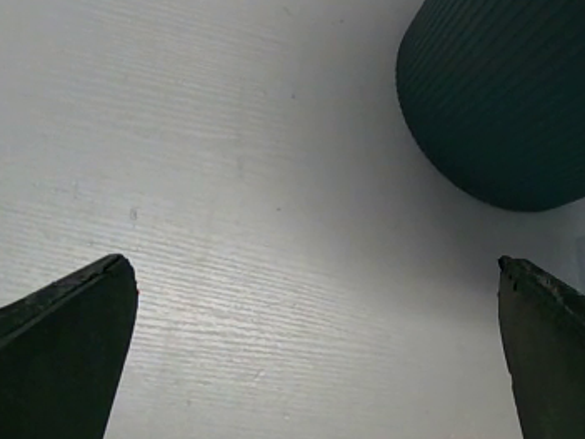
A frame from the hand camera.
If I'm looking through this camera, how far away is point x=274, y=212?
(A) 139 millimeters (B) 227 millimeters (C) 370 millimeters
C
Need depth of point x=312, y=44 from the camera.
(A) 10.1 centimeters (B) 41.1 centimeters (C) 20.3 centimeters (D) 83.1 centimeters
B
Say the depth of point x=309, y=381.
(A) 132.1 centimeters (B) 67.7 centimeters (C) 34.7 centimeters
C
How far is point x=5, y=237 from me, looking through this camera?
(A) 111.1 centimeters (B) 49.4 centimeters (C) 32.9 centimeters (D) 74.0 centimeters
C
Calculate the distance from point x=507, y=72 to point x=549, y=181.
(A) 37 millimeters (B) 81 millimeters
B
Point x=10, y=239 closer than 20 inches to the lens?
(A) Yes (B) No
A
